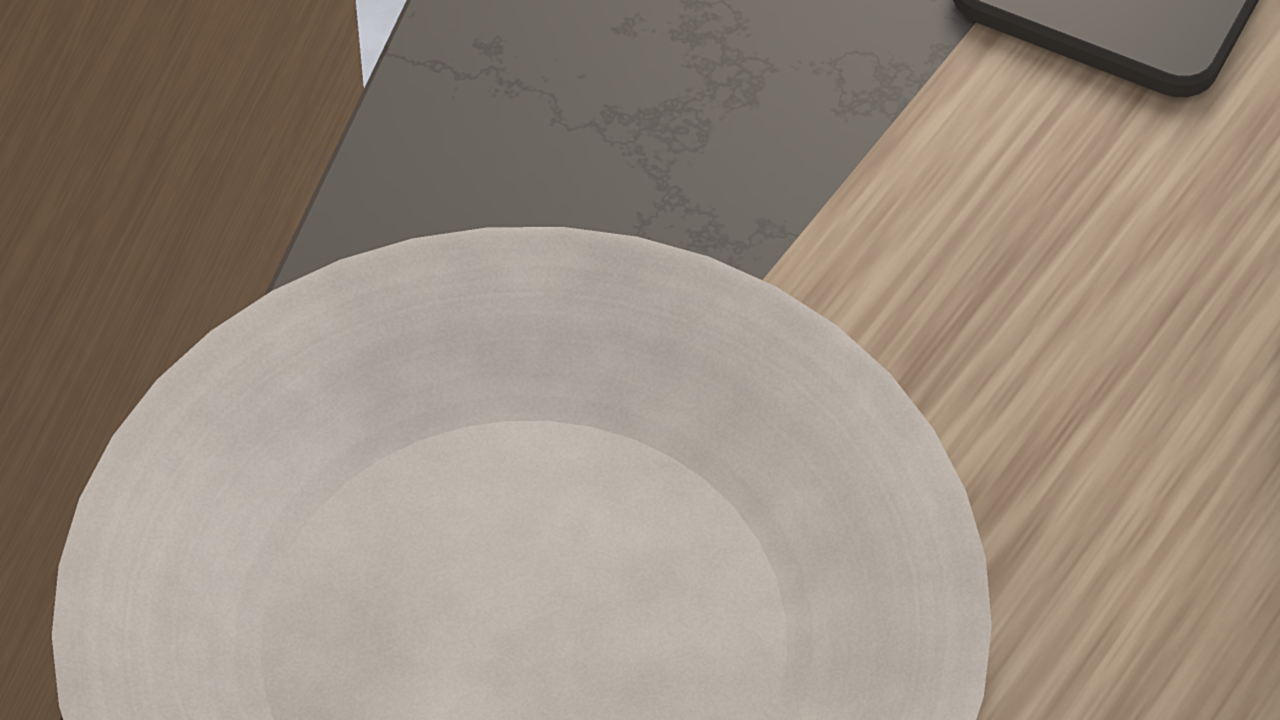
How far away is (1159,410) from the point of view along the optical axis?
0.85 m

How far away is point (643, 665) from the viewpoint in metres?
0.81

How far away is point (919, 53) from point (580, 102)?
0.311ft

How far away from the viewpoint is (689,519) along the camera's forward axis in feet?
2.72

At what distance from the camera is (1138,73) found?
35.93 inches

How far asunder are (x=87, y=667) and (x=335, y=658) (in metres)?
0.06

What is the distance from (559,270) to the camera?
2.808ft

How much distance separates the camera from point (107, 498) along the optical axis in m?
0.81

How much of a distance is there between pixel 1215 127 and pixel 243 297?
0.76 meters

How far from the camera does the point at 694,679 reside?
0.80 m

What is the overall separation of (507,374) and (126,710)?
0.13 metres

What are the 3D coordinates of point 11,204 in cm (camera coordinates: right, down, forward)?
(-23.7, -5.9, 126.7)

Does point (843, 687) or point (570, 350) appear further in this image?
point (570, 350)

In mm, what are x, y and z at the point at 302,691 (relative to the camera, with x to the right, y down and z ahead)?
(-80, 79, 801)

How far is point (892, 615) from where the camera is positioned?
80.3 cm

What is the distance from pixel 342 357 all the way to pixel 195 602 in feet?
0.25

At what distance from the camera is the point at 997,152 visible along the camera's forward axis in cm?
90.4

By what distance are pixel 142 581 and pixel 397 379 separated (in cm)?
8.6

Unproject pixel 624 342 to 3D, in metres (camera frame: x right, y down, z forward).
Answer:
(-0.004, -0.004, 0.851)
